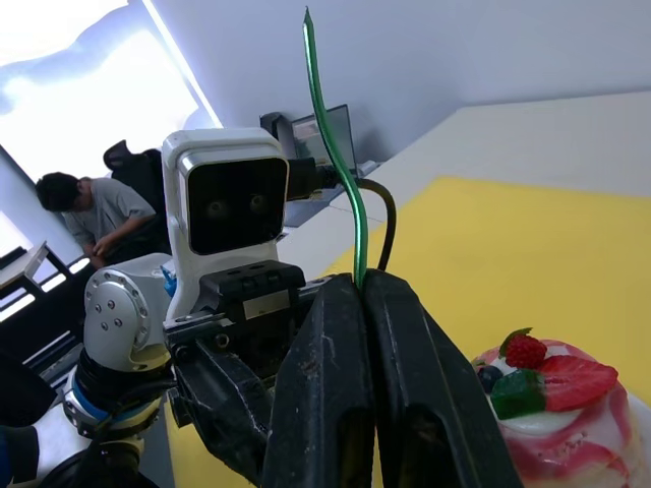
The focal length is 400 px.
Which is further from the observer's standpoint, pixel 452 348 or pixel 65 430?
pixel 65 430

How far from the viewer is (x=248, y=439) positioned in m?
0.09

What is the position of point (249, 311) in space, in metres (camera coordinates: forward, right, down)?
(0.150, -0.029, 0.025)

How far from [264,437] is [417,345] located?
43mm

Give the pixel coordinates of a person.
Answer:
[87,218]

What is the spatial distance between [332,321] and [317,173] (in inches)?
4.97

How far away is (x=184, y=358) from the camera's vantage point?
0.446 feet

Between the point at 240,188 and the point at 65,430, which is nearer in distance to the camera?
the point at 240,188

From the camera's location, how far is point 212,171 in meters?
0.15

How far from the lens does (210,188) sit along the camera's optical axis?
0.15 m

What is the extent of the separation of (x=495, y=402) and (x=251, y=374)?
0.13 meters

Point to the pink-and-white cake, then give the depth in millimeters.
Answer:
[554,406], 176 millimeters

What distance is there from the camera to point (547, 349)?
209 millimetres

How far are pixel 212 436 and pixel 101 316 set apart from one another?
185 millimetres

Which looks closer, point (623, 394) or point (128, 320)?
point (623, 394)

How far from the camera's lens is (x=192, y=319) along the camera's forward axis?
0.15 metres

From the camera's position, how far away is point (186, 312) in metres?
0.17

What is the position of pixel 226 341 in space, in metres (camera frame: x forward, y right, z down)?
(0.145, -0.037, 0.035)

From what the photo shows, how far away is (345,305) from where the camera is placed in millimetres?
75
